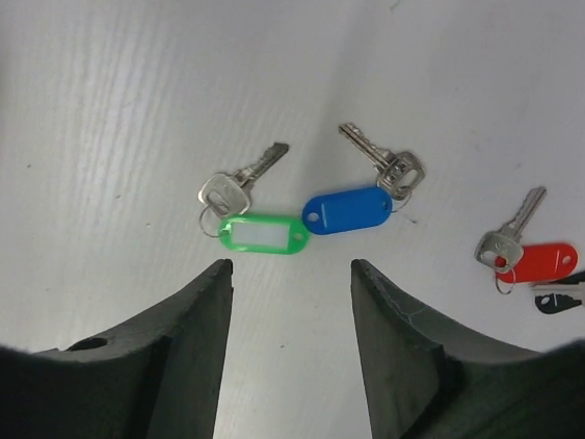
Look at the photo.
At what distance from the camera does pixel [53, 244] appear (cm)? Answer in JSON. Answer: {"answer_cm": 21.8}
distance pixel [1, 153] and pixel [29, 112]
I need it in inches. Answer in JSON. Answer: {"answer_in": 1.0}
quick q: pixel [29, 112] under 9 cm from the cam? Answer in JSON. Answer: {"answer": false}
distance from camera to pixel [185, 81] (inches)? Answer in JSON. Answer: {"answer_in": 7.6}
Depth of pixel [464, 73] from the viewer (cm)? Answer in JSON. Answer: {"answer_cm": 19.8}
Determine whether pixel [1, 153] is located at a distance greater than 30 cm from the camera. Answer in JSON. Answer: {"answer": false}
